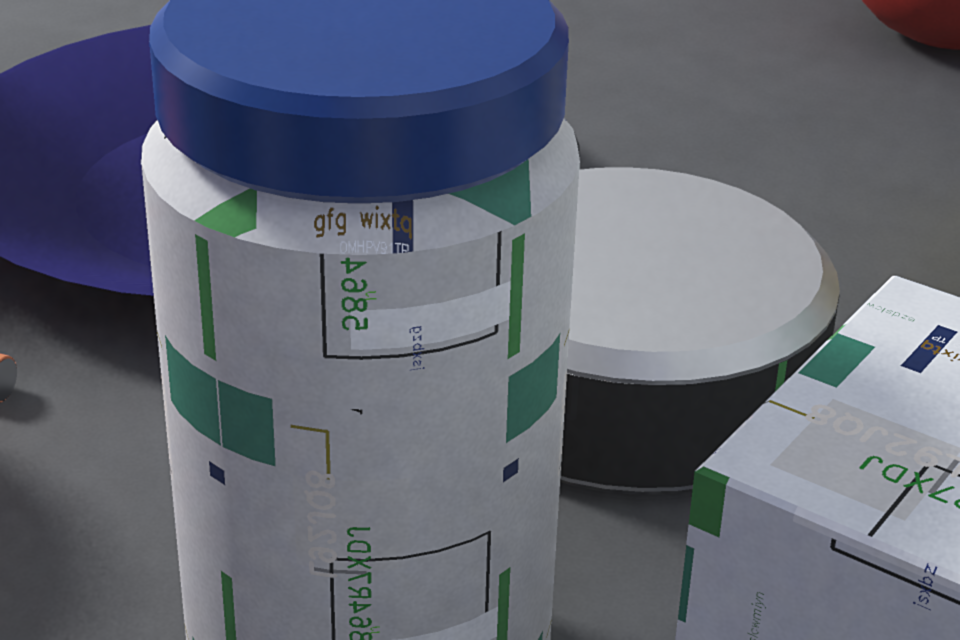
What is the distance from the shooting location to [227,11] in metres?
0.232

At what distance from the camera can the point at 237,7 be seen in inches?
9.19

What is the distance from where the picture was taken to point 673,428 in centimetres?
33.2

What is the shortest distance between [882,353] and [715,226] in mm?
124

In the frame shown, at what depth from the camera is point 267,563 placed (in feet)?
0.815

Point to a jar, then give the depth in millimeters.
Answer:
(363,312), 222 millimeters

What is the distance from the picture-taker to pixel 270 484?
0.240 meters

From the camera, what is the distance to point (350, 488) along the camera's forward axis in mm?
237

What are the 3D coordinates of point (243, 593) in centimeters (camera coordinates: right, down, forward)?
(-3.5, 4.1, 25.5)

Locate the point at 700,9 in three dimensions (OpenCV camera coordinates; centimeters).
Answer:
(7.3, -10.3, 56.6)

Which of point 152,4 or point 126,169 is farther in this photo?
point 152,4

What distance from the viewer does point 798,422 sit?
0.233 metres

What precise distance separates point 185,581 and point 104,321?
138mm

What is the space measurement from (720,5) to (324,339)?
1.233ft

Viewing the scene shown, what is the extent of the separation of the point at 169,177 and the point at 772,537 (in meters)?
0.093

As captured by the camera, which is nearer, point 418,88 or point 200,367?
point 418,88

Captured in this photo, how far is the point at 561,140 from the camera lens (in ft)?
0.787

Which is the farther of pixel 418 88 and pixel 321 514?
pixel 321 514
